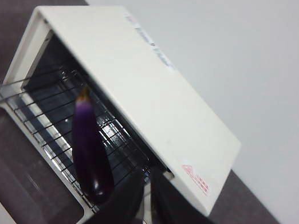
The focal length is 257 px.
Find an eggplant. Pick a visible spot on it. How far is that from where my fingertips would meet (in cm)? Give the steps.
Where the fingertips would meet: pixel (148, 175), depth: about 12.3 cm
Eggplant: pixel (91, 155), depth: about 37.2 cm
Forward = object depth - fingertip depth = 37.2 - 12.3 = 24.9 cm
Right of the fingertips: about -8.0 cm
Down from the fingertips: about 3.1 cm
Total distance = sqrt(forward^2 + right^2 + down^2) = sqrt(24.9^2 + (-8.0)^2 + 3.1^2) = 26.3 cm
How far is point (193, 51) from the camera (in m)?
0.739
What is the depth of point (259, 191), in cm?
78.3
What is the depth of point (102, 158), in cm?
38.0
